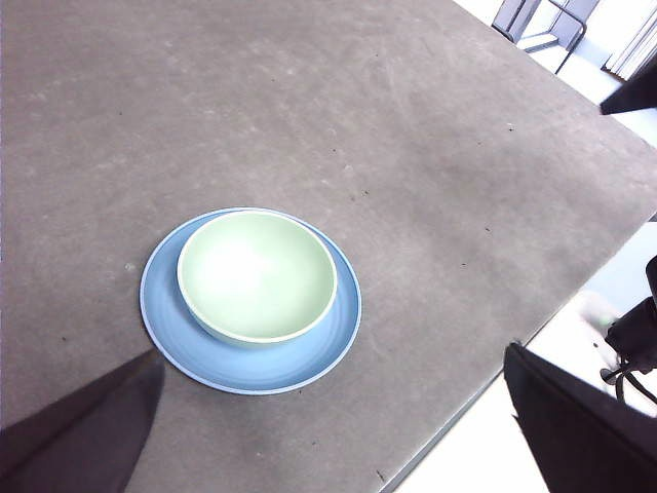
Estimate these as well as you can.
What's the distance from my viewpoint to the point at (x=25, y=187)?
Roughly 0.458 metres.
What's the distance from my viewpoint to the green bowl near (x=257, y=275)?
Roughly 0.454 metres.
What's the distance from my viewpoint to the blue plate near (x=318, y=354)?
Roughly 0.420 metres.
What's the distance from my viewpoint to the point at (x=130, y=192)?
Roughly 0.488 metres.
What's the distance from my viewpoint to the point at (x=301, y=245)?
Roughly 0.454 metres.
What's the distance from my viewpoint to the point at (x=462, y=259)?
Roughly 0.554 metres.
